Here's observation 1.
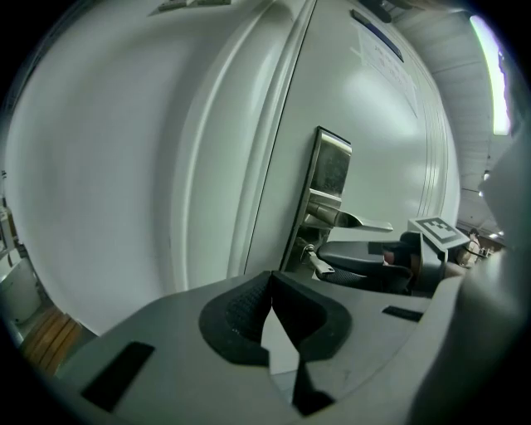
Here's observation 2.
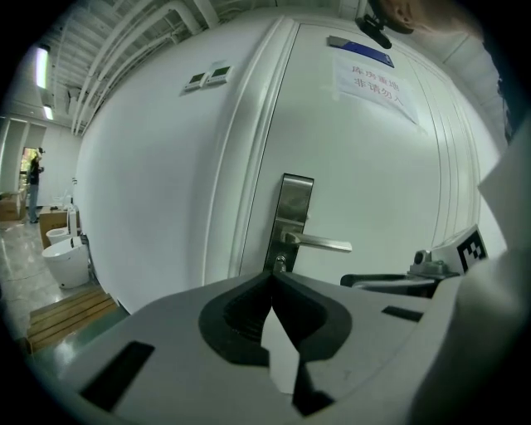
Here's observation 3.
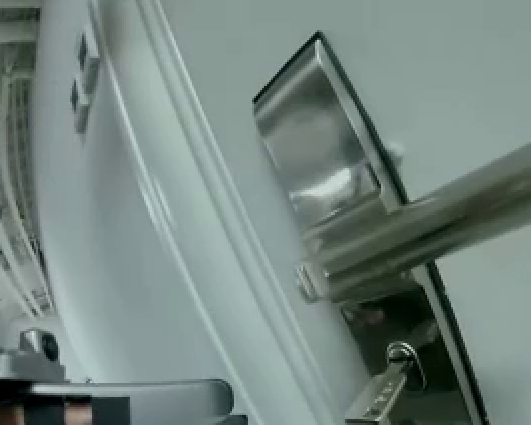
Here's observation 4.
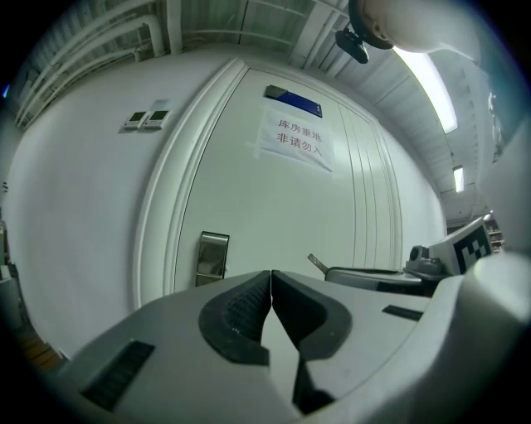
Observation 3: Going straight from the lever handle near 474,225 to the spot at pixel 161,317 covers 478 mm.
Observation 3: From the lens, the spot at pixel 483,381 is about 125 mm away.
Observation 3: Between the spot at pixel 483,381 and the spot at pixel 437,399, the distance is 30 mm.
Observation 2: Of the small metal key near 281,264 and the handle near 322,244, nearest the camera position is the handle.
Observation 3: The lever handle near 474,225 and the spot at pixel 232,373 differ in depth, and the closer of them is the lever handle near 474,225.
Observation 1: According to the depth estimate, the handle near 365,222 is 138 mm from the camera.
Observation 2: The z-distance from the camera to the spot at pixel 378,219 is 242 mm.
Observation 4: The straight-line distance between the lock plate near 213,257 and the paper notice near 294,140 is 455 mm.
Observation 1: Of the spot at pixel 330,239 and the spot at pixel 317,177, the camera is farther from the spot at pixel 330,239.
